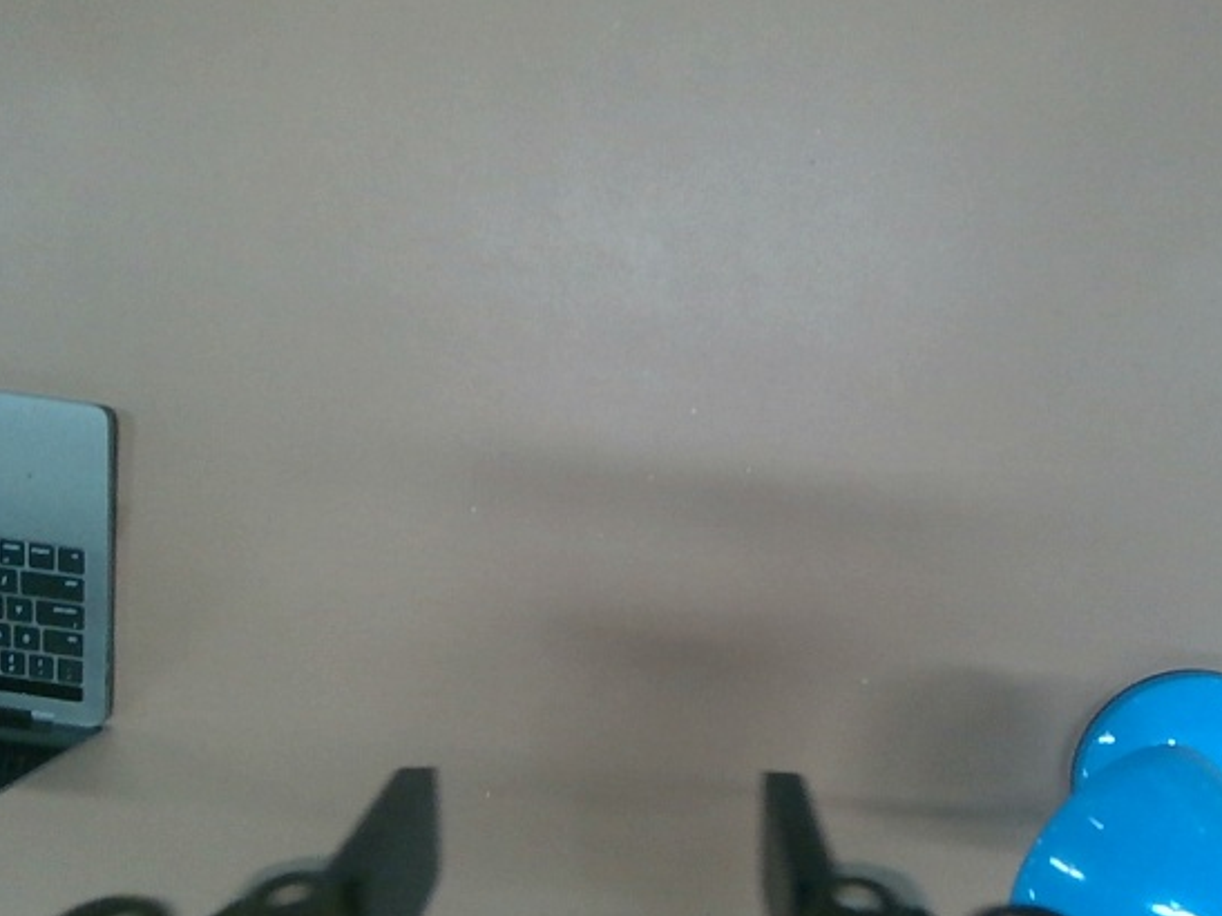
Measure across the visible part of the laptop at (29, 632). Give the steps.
Physical size ≈ 23.0 cm
Endpoints: (29, 396), (29, 771)
Size in pixels = 771 − 396 = 375 px
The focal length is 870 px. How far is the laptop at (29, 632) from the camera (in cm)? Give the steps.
Distance from the camera = focal length × physical size / size in pixels = 870 × 23.0 / 375 = 53.4 cm
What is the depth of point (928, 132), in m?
0.489
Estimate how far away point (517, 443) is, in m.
0.527
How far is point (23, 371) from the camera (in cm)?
52.8
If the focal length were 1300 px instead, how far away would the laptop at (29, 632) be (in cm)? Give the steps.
Distance from the camera = focal length × physical size / size in pixels = 1300 × 23.0 / 375 = 79.7 cm
